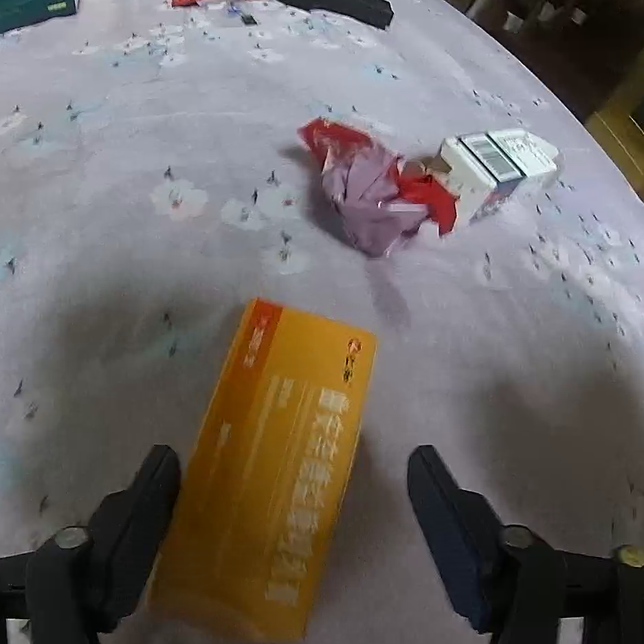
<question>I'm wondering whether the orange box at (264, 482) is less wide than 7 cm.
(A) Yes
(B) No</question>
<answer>A</answer>
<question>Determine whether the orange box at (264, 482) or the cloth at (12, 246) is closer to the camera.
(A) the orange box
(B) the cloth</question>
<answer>A</answer>
